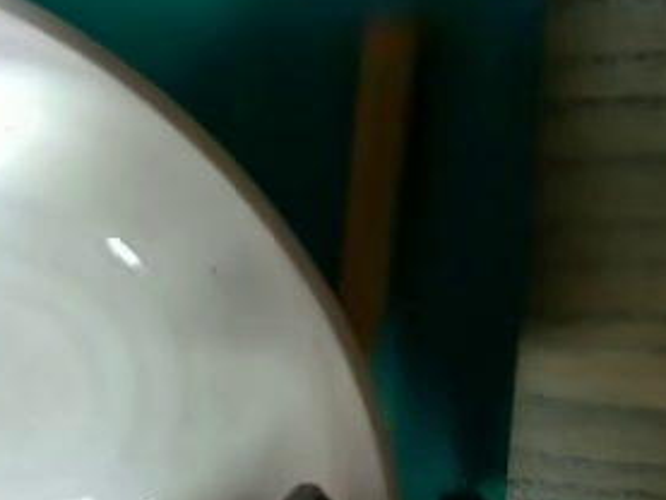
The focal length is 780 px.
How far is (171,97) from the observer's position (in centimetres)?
11.1

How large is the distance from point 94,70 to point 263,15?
0.024 m

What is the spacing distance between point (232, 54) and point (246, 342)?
0.040 metres

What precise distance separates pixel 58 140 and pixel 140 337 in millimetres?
30

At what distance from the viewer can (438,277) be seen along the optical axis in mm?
110

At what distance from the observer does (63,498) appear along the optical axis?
0.399 feet

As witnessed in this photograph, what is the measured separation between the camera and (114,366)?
0.381 ft

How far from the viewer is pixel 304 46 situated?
106mm

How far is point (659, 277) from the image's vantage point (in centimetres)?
11.0

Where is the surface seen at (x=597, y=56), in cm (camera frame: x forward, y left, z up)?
(10.4, -3.6, 2.6)

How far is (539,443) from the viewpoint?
4.70 inches

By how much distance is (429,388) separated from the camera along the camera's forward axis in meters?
0.114

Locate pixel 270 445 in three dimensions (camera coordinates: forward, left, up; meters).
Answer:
(0.113, 0.009, -0.028)

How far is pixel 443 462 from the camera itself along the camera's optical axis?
11.6 cm

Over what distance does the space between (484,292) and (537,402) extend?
0.070 feet

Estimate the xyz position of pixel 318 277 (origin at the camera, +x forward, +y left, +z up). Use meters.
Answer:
(0.110, 0.002, -0.004)

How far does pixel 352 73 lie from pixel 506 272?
0.035m

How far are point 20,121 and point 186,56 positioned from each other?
0.024 metres
